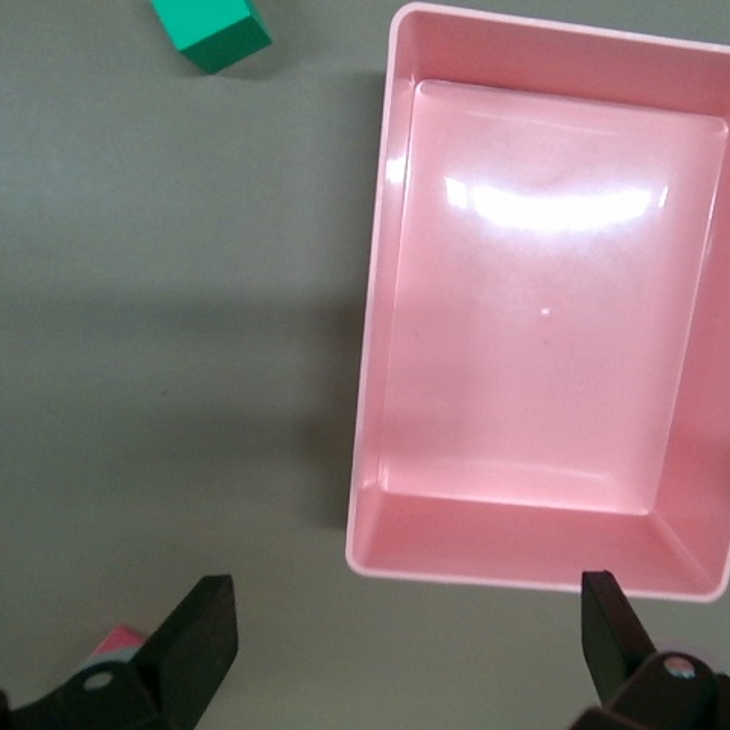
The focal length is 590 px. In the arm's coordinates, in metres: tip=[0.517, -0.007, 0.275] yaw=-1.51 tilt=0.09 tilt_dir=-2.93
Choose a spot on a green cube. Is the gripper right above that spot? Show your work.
Green cube: at (216, 31)
Spot straight below the gripper: (423, 372)
Error right in the image ≈ -0.115 m
Error up in the image ≈ 0.216 m
Image right, in the arm's axes = (cos(yaw), sin(yaw)) = (cos(-1.51), sin(-1.51)) = (0.061, -0.998)
Image up, in the arm's axes = (-sin(yaw), cos(yaw)) = (0.998, 0.061)
Move = error right · image right + error up · image up = -0.115 · (0.061, -0.998) + 0.216 · (0.998, 0.061) = (0.209, 0.128) m
Goal = tip + move = (0.517, -0.007) + (0.209, 0.128) = (0.726, 0.121) m
Length of the move = √(0.209² + 0.128²) = 0.245 m
Lined up (within 0.02 m)? 0.245 ≥ 0.02, so no
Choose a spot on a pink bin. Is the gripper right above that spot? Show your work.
Pink bin: at (598, 193)
Spot straight below the gripper: (423, 372)
Error right in the image ≈ 0.125 m
Error up in the image ≈ 0.127 m
Image right, in the arm's axes = (cos(yaw), sin(yaw)) = (cos(-1.51), sin(-1.51)) = (0.061, -0.998)
Image up, in the arm's axes = (-sin(yaw), cos(yaw)) = (0.998, 0.061)
Move = error right · image right + error up · image up = 0.125 · (0.061, -0.998) + 0.127 · (0.998, 0.061) = (0.134, -0.117) m
Goal = tip + move = (0.517, -0.007) + (0.134, -0.117) = (0.651, -0.124) m
Length of the move = √(0.134² + (-0.117)²) = 0.178 m
Lined up (within 0.02 m)? 0.178 ≥ 0.02, so no
